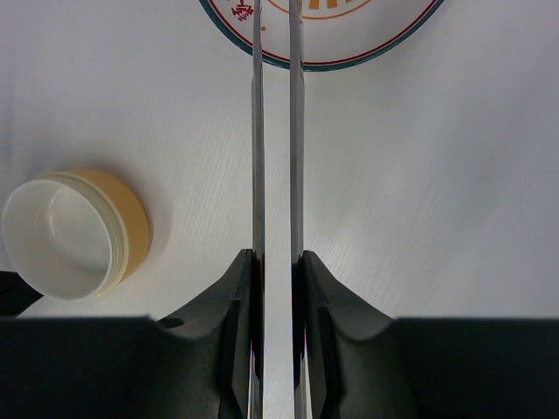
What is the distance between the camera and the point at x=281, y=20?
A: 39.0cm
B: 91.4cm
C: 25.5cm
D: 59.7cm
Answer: C: 25.5cm
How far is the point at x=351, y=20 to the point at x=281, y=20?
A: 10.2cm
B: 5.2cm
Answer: B: 5.2cm
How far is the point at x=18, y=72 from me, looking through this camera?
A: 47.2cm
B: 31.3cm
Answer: B: 31.3cm
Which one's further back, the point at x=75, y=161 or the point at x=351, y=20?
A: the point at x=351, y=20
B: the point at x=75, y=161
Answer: B: the point at x=75, y=161
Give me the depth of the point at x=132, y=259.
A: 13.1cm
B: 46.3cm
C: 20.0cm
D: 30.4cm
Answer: D: 30.4cm
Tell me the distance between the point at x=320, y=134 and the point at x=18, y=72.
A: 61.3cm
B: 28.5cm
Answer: B: 28.5cm
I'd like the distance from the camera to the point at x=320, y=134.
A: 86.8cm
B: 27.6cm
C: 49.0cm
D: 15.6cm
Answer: B: 27.6cm
